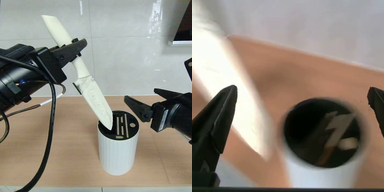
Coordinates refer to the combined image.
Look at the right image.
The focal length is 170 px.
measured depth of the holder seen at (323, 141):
27.8 centimetres
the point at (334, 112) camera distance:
31.3 centimetres
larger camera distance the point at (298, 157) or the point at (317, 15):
the point at (317, 15)
